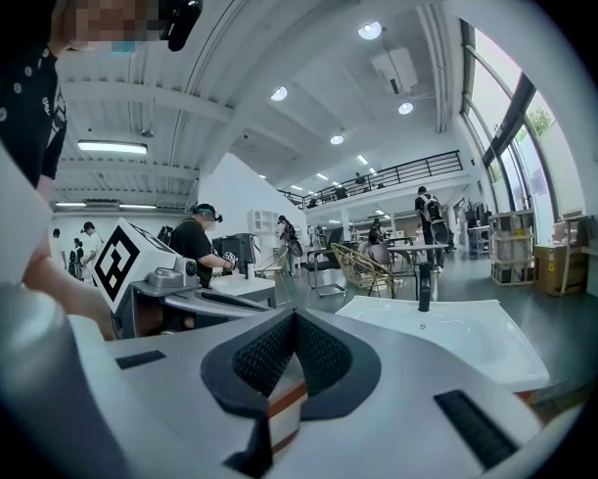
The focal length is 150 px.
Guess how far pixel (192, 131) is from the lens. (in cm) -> approximately 158 cm
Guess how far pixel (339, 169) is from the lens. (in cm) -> approximately 606 cm
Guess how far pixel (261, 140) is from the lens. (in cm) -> approximately 492 cm
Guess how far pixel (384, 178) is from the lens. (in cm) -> approximately 504 cm
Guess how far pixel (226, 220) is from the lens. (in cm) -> approximately 316 cm
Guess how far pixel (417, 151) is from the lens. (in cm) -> approximately 400 cm
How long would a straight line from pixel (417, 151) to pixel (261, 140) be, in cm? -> approximately 583 cm
